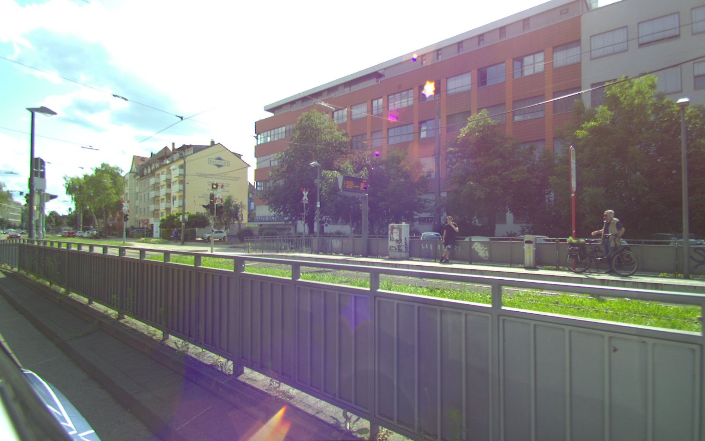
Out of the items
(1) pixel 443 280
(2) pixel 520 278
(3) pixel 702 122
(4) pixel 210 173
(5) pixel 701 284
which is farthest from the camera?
(4) pixel 210 173

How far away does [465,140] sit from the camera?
1059 inches

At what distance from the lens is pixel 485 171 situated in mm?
25426

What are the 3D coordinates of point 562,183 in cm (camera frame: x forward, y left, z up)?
(2093, -1232, 195)

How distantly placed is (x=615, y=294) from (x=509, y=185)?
14.9 metres

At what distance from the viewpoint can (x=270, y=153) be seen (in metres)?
63.1

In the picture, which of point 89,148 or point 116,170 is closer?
point 89,148

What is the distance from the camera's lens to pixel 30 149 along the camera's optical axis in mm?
10185

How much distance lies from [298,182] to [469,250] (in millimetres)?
23809

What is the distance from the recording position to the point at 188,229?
166ft

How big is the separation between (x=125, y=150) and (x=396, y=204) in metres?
26.3

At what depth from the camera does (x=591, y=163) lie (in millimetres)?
20586

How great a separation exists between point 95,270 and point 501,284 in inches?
371

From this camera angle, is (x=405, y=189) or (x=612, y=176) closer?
(x=612, y=176)

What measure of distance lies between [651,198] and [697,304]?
14452 millimetres

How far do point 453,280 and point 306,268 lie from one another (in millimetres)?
6117

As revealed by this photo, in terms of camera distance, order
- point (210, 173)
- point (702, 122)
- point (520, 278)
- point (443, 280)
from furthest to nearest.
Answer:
1. point (210, 173)
2. point (702, 122)
3. point (443, 280)
4. point (520, 278)

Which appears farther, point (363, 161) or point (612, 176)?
point (363, 161)

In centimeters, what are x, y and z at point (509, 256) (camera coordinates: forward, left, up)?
(1255, -556, -123)

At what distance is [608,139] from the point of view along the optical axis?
19876mm

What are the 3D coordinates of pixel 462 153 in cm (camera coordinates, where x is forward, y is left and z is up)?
(2610, -823, 459)

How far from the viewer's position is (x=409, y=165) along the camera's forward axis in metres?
29.6

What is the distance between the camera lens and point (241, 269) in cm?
1382
